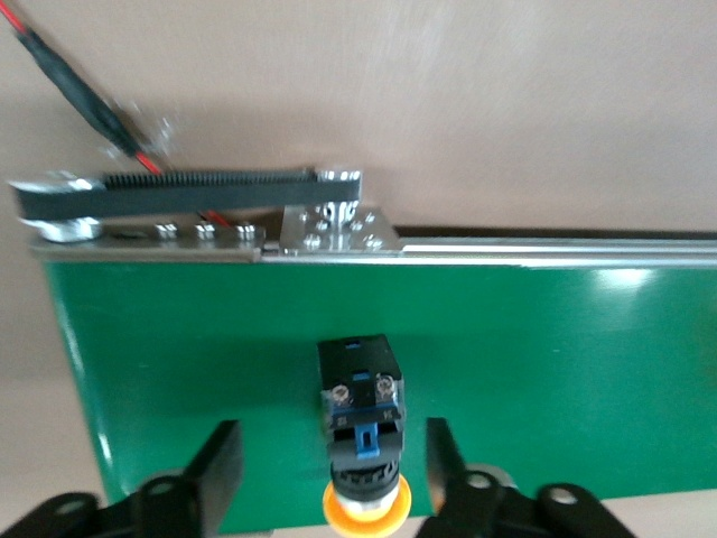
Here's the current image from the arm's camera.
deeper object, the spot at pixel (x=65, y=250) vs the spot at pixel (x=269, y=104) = spot at pixel (x=269, y=104)
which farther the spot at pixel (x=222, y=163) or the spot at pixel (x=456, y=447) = spot at pixel (x=222, y=163)
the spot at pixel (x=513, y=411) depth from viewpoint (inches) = 8.3
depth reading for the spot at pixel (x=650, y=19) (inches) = 8.3
